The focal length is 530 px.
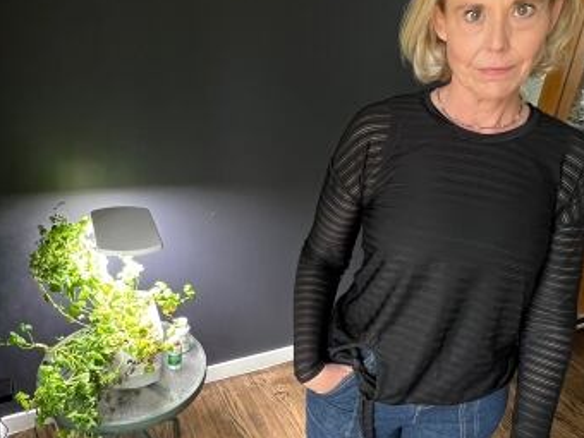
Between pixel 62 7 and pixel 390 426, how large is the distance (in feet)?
4.06

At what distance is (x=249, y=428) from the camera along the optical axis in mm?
1847

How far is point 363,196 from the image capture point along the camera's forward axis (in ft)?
2.96

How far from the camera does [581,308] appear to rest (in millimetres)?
2312

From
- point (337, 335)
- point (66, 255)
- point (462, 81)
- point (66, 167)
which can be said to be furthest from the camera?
point (66, 167)

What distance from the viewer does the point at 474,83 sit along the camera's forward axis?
798 mm

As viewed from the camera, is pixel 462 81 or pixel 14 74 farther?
pixel 14 74

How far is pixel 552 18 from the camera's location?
0.80 m

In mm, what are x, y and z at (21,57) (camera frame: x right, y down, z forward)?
(-665, -394, 1334)

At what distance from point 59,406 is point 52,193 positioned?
0.61m

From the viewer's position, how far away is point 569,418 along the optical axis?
1980 mm

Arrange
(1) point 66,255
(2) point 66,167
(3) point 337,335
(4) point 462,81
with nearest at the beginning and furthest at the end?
(4) point 462,81, (3) point 337,335, (1) point 66,255, (2) point 66,167

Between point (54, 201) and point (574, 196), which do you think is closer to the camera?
point (574, 196)

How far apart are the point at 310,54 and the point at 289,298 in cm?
89

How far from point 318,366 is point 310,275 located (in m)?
0.17

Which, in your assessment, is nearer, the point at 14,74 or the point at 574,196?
the point at 574,196

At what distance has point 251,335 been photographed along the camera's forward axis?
205cm

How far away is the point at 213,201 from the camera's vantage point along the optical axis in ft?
5.69

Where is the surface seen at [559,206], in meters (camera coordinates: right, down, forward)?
(0.43, -0.02, 0.86)

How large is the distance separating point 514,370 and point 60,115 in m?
1.25

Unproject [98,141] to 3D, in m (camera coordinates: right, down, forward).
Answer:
(-0.53, -0.21, 1.49)

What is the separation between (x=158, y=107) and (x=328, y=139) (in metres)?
0.60

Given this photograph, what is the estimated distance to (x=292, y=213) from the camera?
1.91 meters
